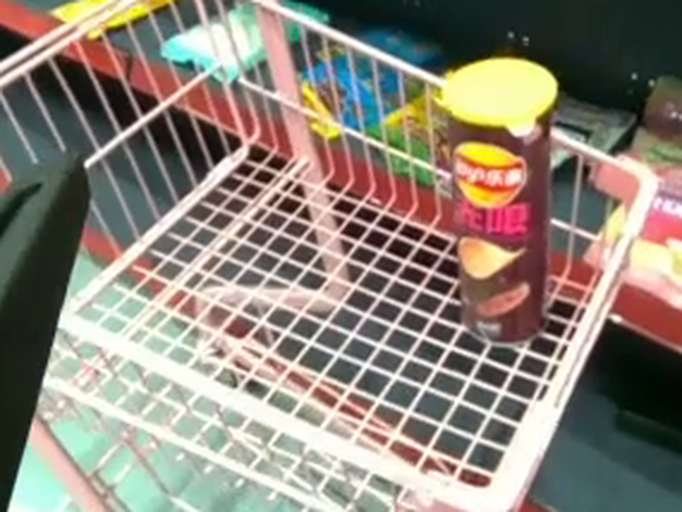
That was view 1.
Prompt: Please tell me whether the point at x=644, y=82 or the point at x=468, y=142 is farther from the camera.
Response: point at x=644, y=82

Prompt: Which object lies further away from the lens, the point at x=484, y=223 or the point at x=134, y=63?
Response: point at x=134, y=63

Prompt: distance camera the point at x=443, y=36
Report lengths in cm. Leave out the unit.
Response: 105.3

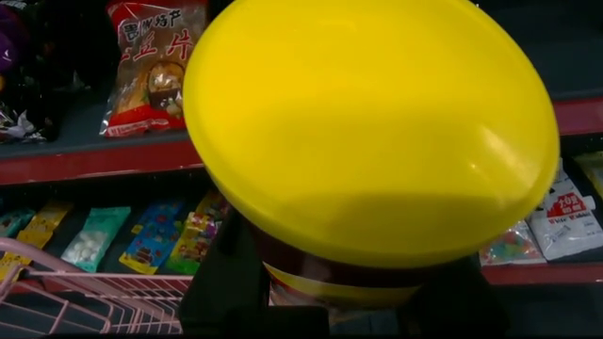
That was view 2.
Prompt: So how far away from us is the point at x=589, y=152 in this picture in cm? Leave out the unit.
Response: 78.9

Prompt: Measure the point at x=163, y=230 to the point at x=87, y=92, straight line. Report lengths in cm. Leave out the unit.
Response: 38.4

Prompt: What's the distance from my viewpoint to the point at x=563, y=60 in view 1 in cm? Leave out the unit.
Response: 97.7

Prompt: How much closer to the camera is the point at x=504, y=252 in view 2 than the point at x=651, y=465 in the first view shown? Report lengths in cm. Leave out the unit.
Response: 42.6

